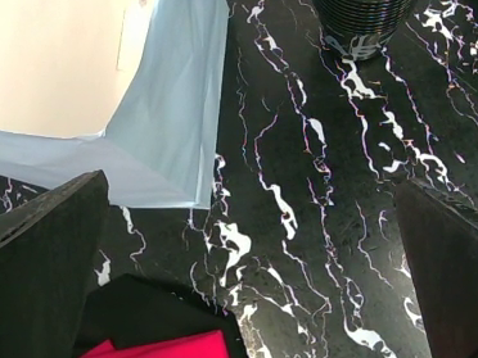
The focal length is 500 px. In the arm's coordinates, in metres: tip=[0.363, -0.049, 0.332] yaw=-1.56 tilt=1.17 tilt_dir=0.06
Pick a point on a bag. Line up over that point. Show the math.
Bag: at (30, 62)
Where the gripper would land: (289, 249)
Error right in the image ~ -0.188 m
Error up in the image ~ 0.126 m
Image right, in the arm's axes = (cos(yaw), sin(yaw)) = (cos(-1.56), sin(-1.56)) = (0.011, -1.000)
Image up, in the arm's axes = (-sin(yaw), cos(yaw)) = (1.000, 0.011)
Move = error right * image right + error up * image up = -0.188 * (0.011, -1.000) + 0.126 * (1.000, 0.011) = (0.124, 0.189) m
Target = tip + move = (0.363, -0.049) + (0.124, 0.189) = (0.487, 0.140) m
Distance to move = sqrt(0.124**2 + 0.189**2) = 0.226 m
Lined up already (within 0.02 m)? 0.226 >= 0.02, so no
